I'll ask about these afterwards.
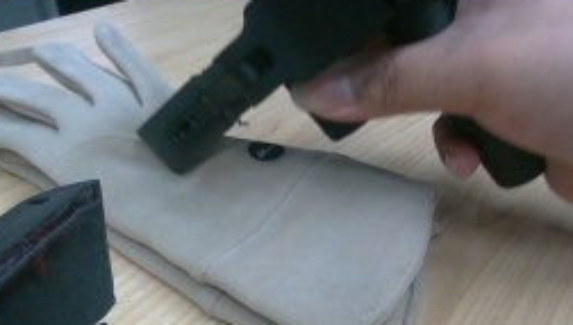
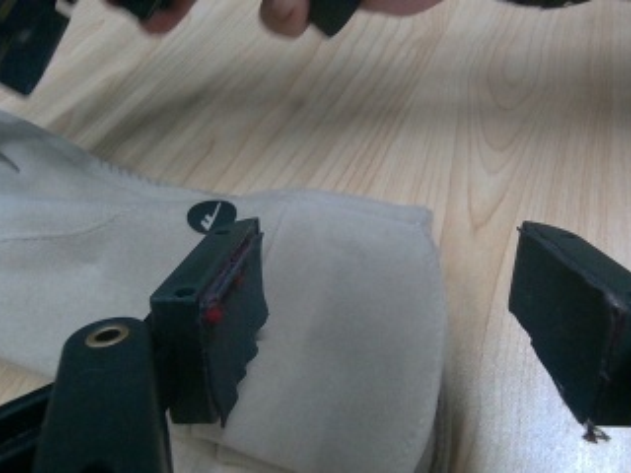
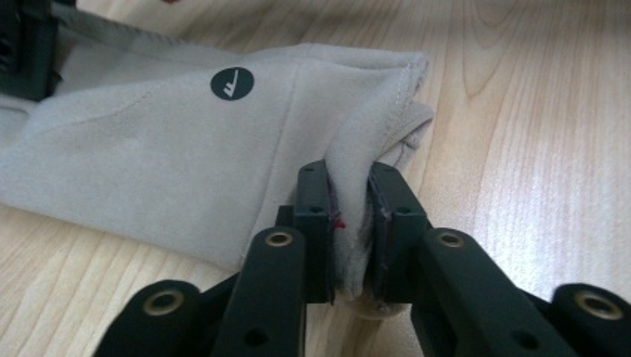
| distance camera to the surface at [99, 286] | 11.6cm |
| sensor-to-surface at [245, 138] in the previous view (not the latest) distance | 21.2cm |
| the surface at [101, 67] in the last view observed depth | 14.8cm |
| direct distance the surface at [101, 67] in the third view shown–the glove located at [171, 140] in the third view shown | 6.0cm |
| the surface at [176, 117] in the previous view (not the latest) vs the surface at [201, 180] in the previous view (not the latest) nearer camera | the surface at [201, 180] in the previous view (not the latest) |
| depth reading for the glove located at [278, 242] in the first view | 17.1cm |
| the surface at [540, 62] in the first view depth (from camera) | 13.9cm |
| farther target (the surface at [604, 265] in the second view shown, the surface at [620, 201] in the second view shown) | the surface at [620, 201] in the second view shown |
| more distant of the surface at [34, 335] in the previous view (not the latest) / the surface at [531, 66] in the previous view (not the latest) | the surface at [531, 66] in the previous view (not the latest) |
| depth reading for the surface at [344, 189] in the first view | 18.9cm |
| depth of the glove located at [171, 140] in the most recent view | 12.6cm |
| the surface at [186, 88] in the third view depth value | 13.3cm |
